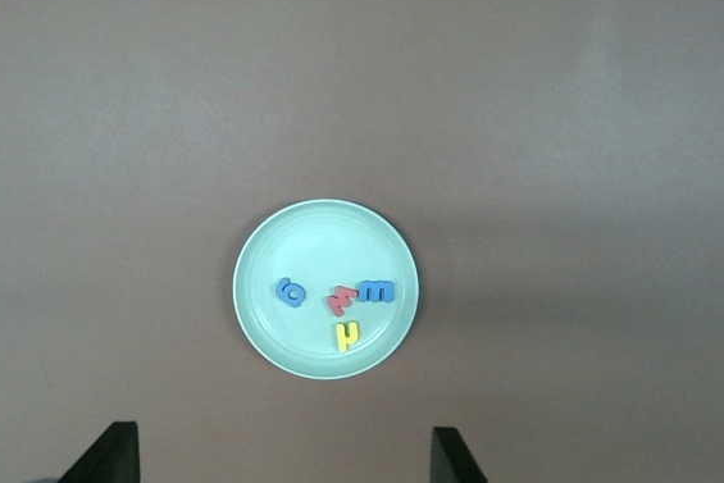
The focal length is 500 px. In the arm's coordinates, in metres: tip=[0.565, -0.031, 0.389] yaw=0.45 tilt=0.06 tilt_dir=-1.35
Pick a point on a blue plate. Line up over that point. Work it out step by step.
Blue plate: pixel (318, 245)
Spot straight below the gripper: (313, 266)
Error right in the image ≈ 0.006 m
Error up in the image ≈ 0.024 m
Image right, in the arm's axes = (cos(yaw), sin(yaw)) = (cos(0.45), sin(0.45)) = (0.900, 0.435)
Image up, in the arm's axes = (-sin(yaw), cos(yaw)) = (-0.435, 0.900)
Move = error right × image right + error up × image up = 0.006 × (0.900, 0.435) + 0.024 × (-0.435, 0.900) = (-0.005, 0.024) m
Target = tip + move = (0.565, -0.031) + (-0.005, 0.024) = (0.560, -0.007) m
Length of the move = √((-0.005)² + 0.024²) = 0.025 m
Lined up already (within 0.02 m)? 0.025 ≥ 0.02, so no
